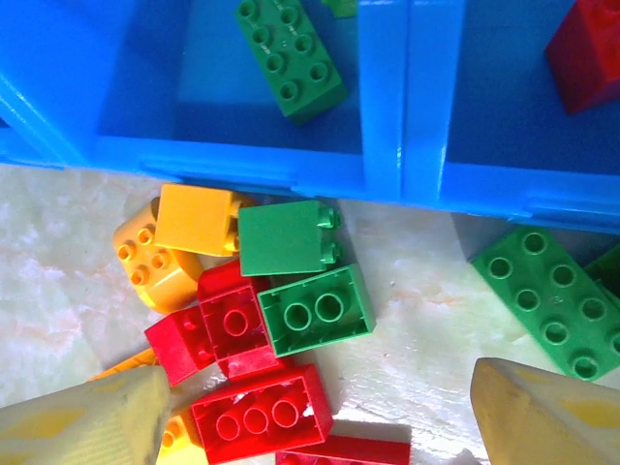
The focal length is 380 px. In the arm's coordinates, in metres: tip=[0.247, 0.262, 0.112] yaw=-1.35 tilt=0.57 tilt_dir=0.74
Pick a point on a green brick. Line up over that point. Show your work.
Green brick: pixel (560, 305)
Spot straight below the gripper: (373, 323)
Gap right in the image ≈ 0.074 m
Gap up in the image ≈ 0.009 m
Image right, in the arm's axes = (cos(yaw), sin(yaw)) = (cos(-1.35), sin(-1.35)) = (0.219, -0.976)
Image up, in the arm's axes = (-sin(yaw), cos(yaw)) = (0.976, 0.219)
Move = gap right × image right + gap up × image up = 0.074 × (0.219, -0.976) + 0.009 × (0.976, 0.219) = (0.025, -0.070) m
Target = tip + move = (0.247, 0.262) + (0.025, -0.070) = (0.272, 0.192) m
Distance to move = √(0.025² + (-0.070)²) = 0.074 m
Lined up to begin with (within 0.02 m)? 0.074 ≥ 0.02, so no
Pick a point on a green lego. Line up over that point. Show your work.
Green lego: pixel (304, 79)
Spot straight below the gripper: (373, 323)
Gap right in the image ≈ -0.028 m
Gap up in the image ≈ 0.113 m
Image right, in the arm's axes = (cos(yaw), sin(yaw)) = (cos(-1.35), sin(-1.35)) = (0.219, -0.976)
Image up, in the arm's axes = (-sin(yaw), cos(yaw)) = (0.976, 0.219)
Move = gap right × image right + gap up × image up = -0.028 × (0.219, -0.976) + 0.113 × (0.976, 0.219) = (0.104, 0.052) m
Target = tip + move = (0.247, 0.262) + (0.104, 0.052) = (0.351, 0.314) m
Distance to move = √(0.104² + 0.052²) = 0.116 m
Lined up to begin with (within 0.02 m)? 0.116 ≥ 0.02, so no
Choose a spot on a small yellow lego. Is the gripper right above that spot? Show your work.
Small yellow lego: pixel (197, 222)
Spot straight below the gripper: (373, 323)
Gap right in the image ≈ -0.081 m
Gap up in the image ≈ 0.048 m
Image right, in the arm's axes = (cos(yaw), sin(yaw)) = (cos(-1.35), sin(-1.35)) = (0.219, -0.976)
Image up, in the arm's axes = (-sin(yaw), cos(yaw)) = (0.976, 0.219)
Move = gap right × image right + gap up × image up = -0.081 × (0.219, -0.976) + 0.048 × (0.976, 0.219) = (0.029, 0.090) m
Target = tip + move = (0.247, 0.262) + (0.029, 0.090) = (0.276, 0.352) m
Distance to move = √(0.029² + 0.090²) = 0.095 m
Lined up (within 0.02 m)? 0.095 ≥ 0.02, so no
